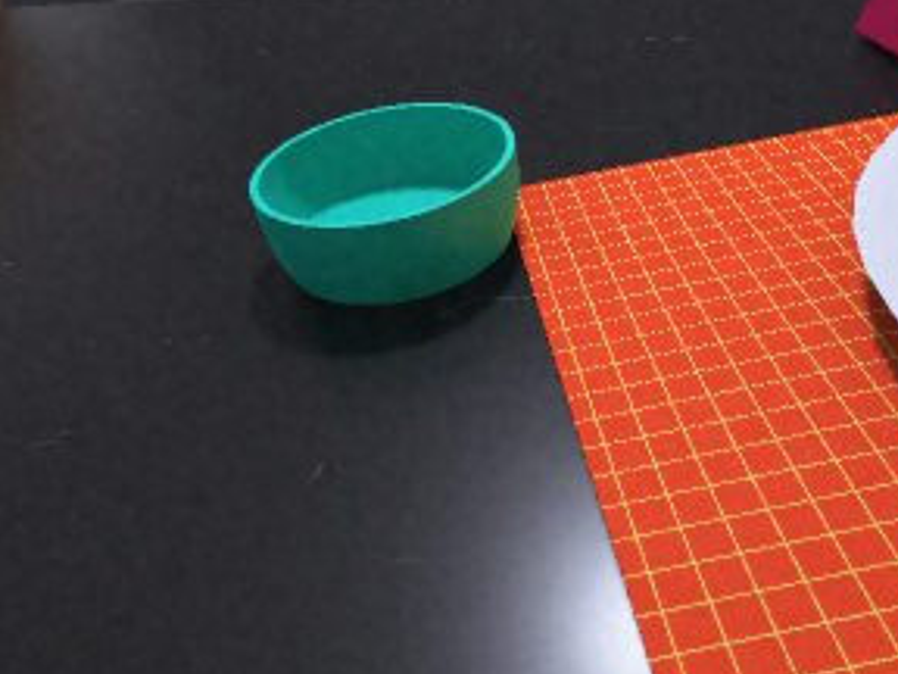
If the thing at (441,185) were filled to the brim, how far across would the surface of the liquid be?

About 91mm.

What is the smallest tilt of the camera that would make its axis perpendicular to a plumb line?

About 36 degrees.

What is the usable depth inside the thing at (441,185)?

About 30mm.

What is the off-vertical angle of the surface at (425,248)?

About 5 degrees.

